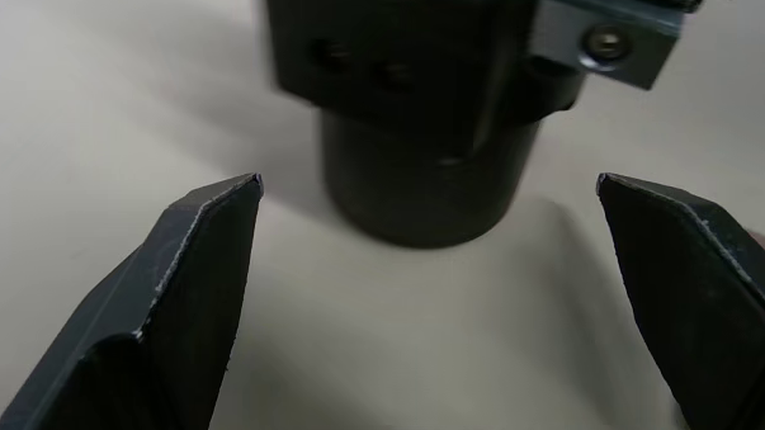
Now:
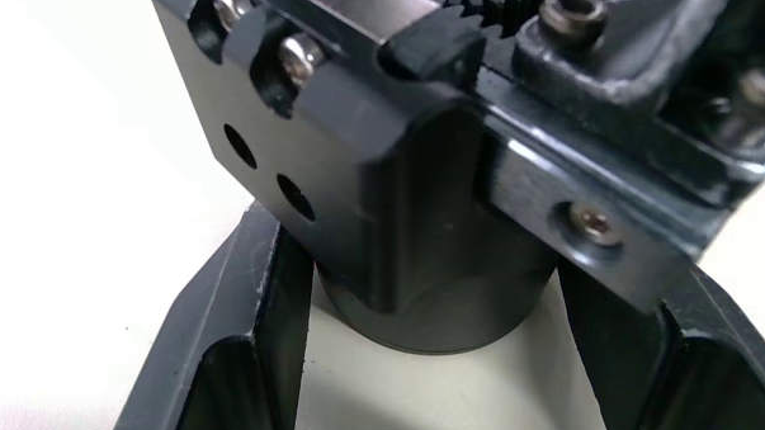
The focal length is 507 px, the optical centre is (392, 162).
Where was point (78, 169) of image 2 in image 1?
[149, 97]
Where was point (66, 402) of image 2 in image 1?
hidden
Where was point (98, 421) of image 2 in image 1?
hidden
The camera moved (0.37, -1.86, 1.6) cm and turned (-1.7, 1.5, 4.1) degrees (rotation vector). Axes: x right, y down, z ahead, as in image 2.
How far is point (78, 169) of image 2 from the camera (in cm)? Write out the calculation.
In image 1: (149, 97)
Lens distortion: small
Without the rotation = (149, 97) rotated by (1.7, -1.5, -4.1) degrees = (127, 99)
Parallax in y = 99 - 169 = -70 px
Pixels from centre = 99 - 162 = -63 px
Depth = (focal length * move down - pixels from centre * move ahead) / parallax = (507 * (-1.86) - (-63) * 1.6) / (-70) = (-943.02 - (-100.8)) / (-70) = -842.22 / (-70) = 12.0 cm
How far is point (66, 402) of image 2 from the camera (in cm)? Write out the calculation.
In image 1: hidden, so can't triangulate
Depth: about 8.6 cm
